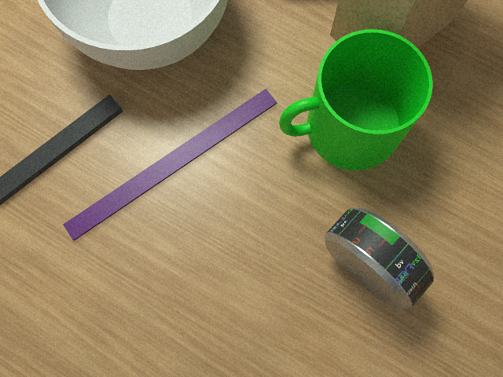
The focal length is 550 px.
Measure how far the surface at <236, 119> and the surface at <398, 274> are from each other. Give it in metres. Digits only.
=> 0.206
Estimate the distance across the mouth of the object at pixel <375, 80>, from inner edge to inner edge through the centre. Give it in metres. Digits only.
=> 0.081
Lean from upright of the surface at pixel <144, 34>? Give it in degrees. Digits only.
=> 90
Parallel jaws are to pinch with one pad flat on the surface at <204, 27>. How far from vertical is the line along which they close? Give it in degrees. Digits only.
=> 87
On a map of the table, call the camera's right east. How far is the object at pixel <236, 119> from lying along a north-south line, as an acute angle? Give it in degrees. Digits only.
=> 56
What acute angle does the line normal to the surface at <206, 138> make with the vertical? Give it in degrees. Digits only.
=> 0
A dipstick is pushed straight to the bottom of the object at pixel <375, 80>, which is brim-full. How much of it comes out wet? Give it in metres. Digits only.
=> 0.089
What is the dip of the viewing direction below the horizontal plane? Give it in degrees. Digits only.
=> 75
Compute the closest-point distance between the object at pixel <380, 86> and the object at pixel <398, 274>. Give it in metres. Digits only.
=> 0.046
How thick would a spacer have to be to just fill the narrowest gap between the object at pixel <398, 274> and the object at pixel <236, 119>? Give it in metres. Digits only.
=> 0.126
